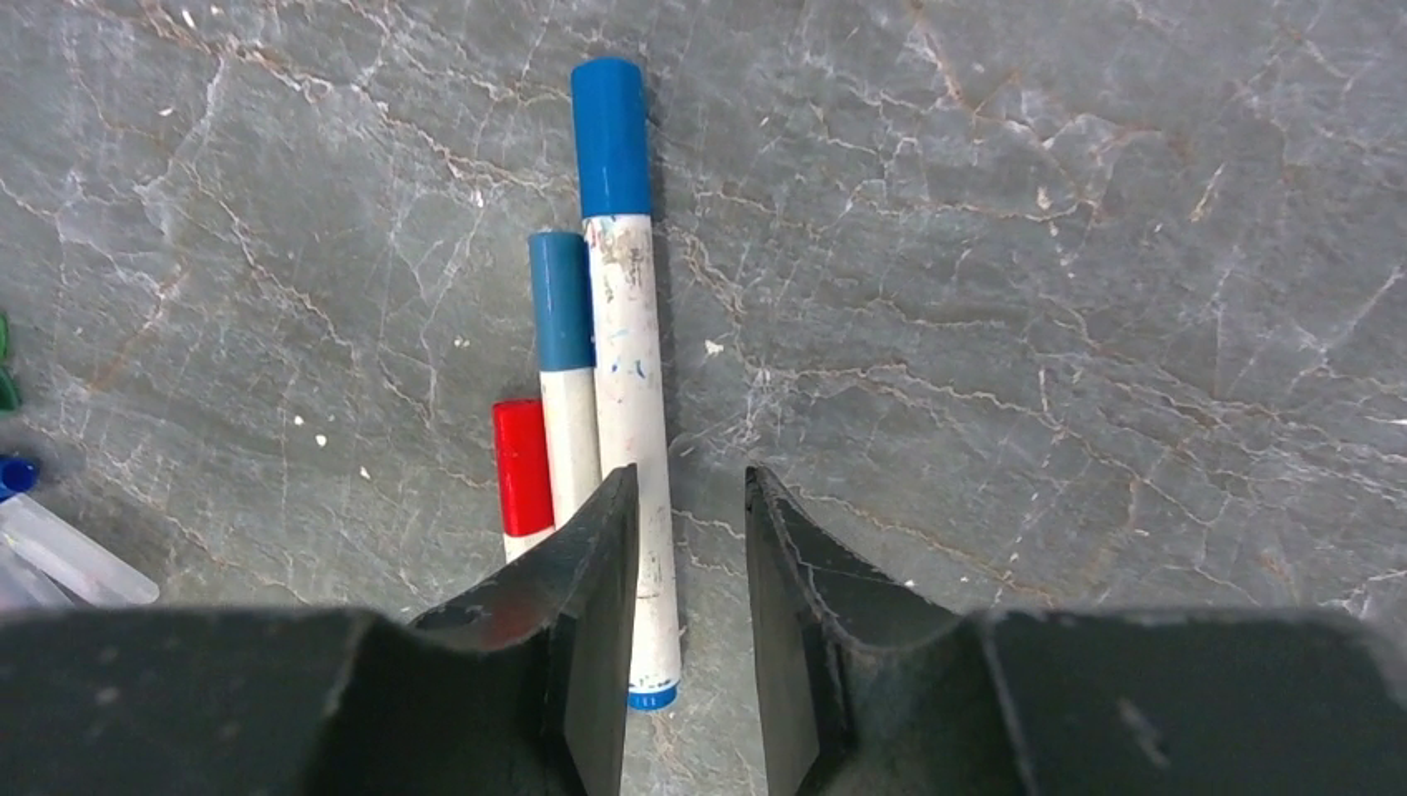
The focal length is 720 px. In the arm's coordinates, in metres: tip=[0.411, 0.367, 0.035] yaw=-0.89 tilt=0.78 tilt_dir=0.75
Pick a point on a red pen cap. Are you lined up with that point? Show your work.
Red pen cap: at (520, 430)
Spot straight below the gripper: (699, 461)
Gap right in the picture ~ -0.041 m
Gap up in the picture ~ 0.009 m
Picture right, in the arm's axes = (cos(yaw), sin(yaw)) = (cos(-0.89), sin(-0.89)) = (0.629, -0.777)
Picture up, in the arm's axes = (-sin(yaw), cos(yaw)) = (0.777, 0.629)
Move = gap right * picture right + gap up * picture up = -0.041 * (0.629, -0.777) + 0.009 * (0.777, 0.629) = (-0.019, 0.038) m
Goal = tip + move = (0.411, 0.367) + (-0.019, 0.038) = (0.392, 0.405) m
Distance to move = sqrt((-0.019)**2 + 0.038**2) = 0.042 m
Lined up (within 0.02 m)? 0.042 >= 0.02, so no
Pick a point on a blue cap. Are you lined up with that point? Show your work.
Blue cap: at (608, 82)
Spot straight below the gripper: (699, 461)
Gap right in the picture ~ -0.018 m
Gap up in the picture ~ 0.081 m
Picture right, in the arm's axes = (cos(yaw), sin(yaw)) = (cos(-0.89), sin(-0.89)) = (0.629, -0.777)
Picture up, in the arm's axes = (-sin(yaw), cos(yaw)) = (0.777, 0.629)
Move = gap right * picture right + gap up * picture up = -0.018 * (0.629, -0.777) + 0.081 * (0.777, 0.629) = (0.052, 0.065) m
Goal = tip + move = (0.411, 0.367) + (0.052, 0.065) = (0.463, 0.432) m
Distance to move = sqrt(0.052**2 + 0.065**2) = 0.083 m
Lined up (within 0.02 m)? 0.083 >= 0.02, so no
